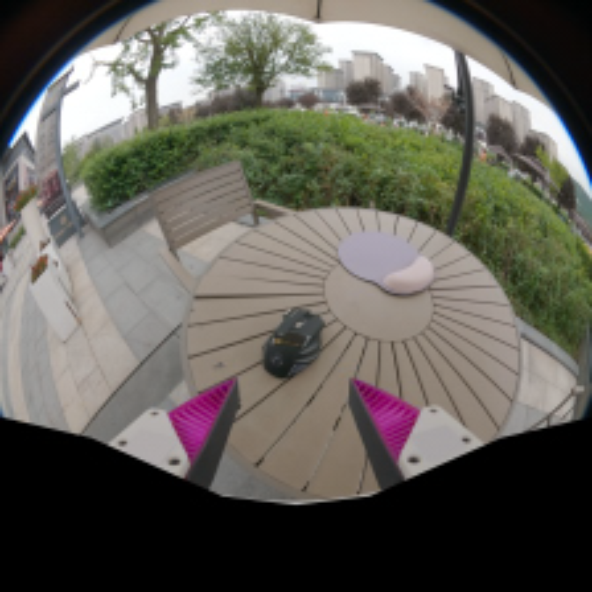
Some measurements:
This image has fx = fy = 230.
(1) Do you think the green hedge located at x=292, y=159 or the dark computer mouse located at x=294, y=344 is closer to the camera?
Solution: the dark computer mouse
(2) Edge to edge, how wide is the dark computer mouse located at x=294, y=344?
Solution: approx. 0.07 metres
